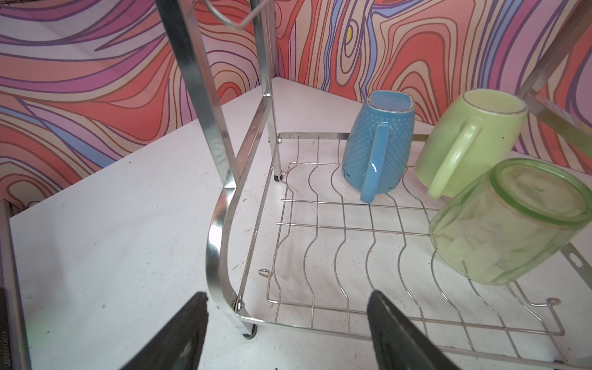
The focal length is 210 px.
**I need the pale-green mug seen at x=475, y=133 at the dish rack seen at x=340, y=247. Do I move it left or right in the picture?**
left

**Is the pale-green mug seen at x=475, y=133 to the left or right of the blue mug seen at x=381, y=136 in the image?**
right

**Would the gripper's fingertips be short of the pale-green mug seen at x=475, y=133 after a 8 centimeters push forward? Reply YES or NO.**
YES

